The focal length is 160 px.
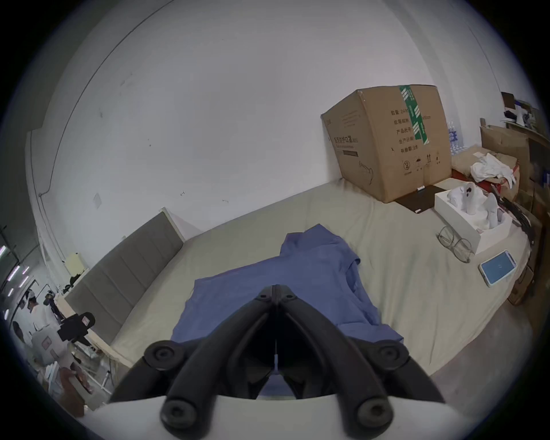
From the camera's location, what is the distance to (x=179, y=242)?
52.33 inches

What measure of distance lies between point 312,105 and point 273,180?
63.8cm

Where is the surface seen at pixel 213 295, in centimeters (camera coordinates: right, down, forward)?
(-23.0, 27.9, 53.8)

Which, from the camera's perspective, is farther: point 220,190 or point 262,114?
point 220,190

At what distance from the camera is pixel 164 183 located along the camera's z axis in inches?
47.56

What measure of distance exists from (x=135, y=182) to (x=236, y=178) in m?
1.07

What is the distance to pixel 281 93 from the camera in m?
0.92

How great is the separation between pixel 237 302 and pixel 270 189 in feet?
3.00

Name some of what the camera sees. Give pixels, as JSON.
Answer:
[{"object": "phone", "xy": [497, 266]}, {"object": "open white tray", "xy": [459, 213]}]

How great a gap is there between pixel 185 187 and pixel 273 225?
875 millimetres

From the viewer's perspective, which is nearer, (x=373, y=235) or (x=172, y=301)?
(x=373, y=235)

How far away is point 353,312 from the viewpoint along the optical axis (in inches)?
10.93

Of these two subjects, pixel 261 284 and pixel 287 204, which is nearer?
pixel 261 284

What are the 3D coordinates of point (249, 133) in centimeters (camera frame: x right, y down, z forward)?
(-18.6, -62.0, 105.5)

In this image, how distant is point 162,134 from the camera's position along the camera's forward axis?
3.363 ft

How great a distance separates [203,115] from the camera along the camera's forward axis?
0.98 meters

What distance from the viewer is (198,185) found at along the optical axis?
1220 mm

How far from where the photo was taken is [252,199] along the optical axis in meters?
1.27
